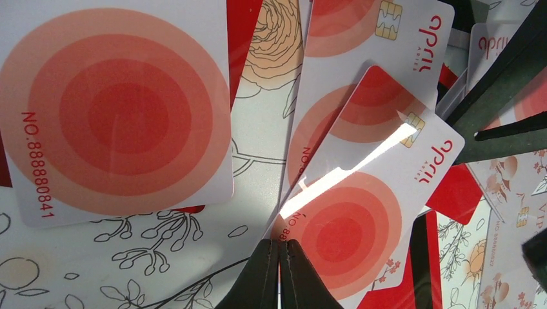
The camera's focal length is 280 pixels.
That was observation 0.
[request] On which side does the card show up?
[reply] right
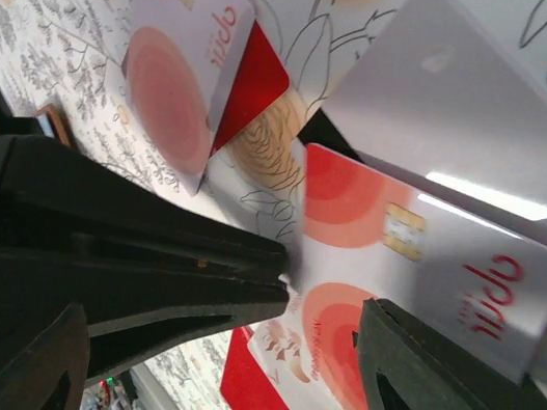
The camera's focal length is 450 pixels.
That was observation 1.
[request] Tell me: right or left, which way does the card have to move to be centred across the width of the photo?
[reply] right
